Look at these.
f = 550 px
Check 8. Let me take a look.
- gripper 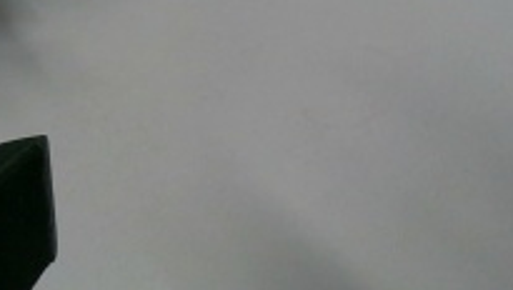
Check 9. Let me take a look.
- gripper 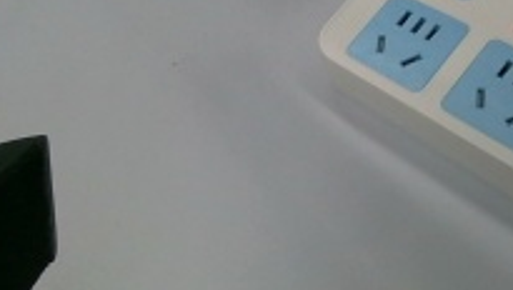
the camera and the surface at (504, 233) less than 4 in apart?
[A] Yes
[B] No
B

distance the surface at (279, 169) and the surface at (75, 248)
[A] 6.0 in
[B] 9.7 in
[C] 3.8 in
C

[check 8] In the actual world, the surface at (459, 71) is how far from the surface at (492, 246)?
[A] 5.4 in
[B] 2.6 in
B

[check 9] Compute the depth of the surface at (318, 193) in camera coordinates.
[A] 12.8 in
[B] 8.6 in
B

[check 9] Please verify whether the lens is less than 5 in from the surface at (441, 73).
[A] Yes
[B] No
B

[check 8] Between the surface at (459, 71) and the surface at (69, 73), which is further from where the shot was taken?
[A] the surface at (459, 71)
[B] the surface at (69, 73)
B

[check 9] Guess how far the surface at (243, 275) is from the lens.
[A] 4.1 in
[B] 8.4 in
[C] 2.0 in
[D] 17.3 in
B

